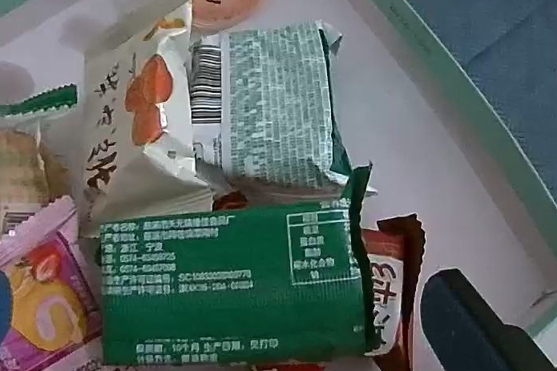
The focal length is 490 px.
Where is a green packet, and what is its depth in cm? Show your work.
Location: (250, 285)
Endpoints: (101, 273), (369, 263)
Apparent size = √((369 − 101)² + (273 − 263)²) = 268 px
True size ≈ 7.1 cm
Depth = focal length × true size ÷ apparent size = 490 × 7.1 ÷ 268 = 13.0 cm
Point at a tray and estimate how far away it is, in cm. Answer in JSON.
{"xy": [446, 162], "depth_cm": 17.3}
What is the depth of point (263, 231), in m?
0.12
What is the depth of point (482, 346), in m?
0.07
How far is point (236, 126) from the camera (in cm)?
16.5
